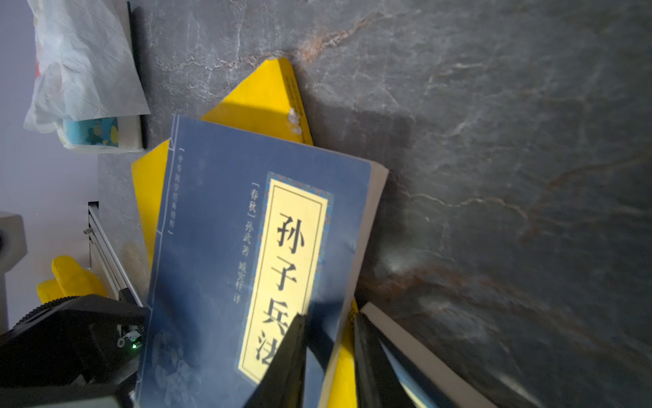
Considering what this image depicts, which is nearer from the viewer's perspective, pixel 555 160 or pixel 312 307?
pixel 555 160

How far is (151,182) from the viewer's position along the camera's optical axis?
0.588ft

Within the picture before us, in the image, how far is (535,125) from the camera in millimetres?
70

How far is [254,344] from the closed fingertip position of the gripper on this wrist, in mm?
41

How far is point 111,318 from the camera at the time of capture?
0.532 ft

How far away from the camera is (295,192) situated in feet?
0.313

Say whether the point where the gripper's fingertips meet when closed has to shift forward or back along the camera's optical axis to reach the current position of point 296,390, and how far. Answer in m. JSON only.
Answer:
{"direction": "back", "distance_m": 0.020}

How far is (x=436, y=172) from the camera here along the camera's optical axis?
0.088 metres

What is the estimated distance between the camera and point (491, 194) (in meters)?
0.078

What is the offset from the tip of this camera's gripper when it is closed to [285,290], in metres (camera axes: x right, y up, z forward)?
(-0.018, 0.012, 0.005)

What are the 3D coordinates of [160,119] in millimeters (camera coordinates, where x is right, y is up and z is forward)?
(-167, 72, 227)

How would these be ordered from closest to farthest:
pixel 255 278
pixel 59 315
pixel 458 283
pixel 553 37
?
pixel 553 37 < pixel 458 283 < pixel 255 278 < pixel 59 315

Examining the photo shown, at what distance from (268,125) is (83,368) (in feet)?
0.717

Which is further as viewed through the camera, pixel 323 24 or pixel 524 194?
pixel 323 24

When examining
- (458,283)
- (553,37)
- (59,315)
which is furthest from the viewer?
(59,315)

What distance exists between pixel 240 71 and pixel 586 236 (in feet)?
0.590

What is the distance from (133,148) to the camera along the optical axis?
245 mm

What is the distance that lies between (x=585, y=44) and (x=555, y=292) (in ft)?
0.223

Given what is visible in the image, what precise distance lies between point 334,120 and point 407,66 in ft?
0.124

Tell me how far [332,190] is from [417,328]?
6.7 centimetres

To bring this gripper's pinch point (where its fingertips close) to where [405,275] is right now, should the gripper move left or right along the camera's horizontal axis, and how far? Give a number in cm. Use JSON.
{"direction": "right", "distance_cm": 3.4}

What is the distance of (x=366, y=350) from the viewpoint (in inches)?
2.84

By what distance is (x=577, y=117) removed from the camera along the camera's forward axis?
0.214ft

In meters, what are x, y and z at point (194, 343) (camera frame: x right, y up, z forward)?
(-0.077, -0.079, 0.131)

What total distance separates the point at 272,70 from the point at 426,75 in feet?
0.242

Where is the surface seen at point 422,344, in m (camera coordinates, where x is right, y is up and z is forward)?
(0.040, -0.059, 0.097)
